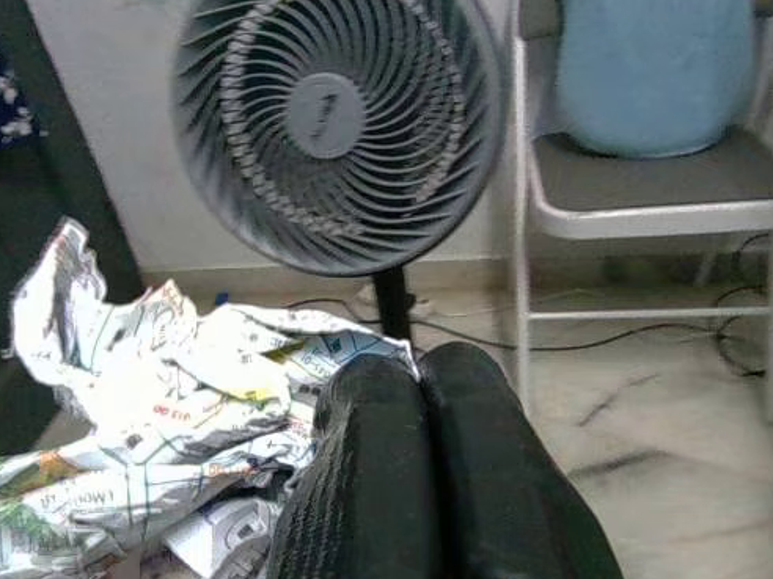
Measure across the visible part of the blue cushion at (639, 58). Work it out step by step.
Physical span: about 26.1 cm
Opposite edges: (560, 58), (753, 58)
Span in the image = 753 - 560 = 193 px
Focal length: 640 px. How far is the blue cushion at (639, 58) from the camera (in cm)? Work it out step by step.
Depth = focal length * physical span / span in the image = 640 * 26.1 / 193 = 86.5 cm
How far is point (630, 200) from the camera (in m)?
0.859
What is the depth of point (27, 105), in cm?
108.9
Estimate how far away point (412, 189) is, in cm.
47.2
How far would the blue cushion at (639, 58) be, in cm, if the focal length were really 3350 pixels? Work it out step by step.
Depth = focal length * physical span / span in the image = 3350 * 26.1 / 193 = 453.0 cm
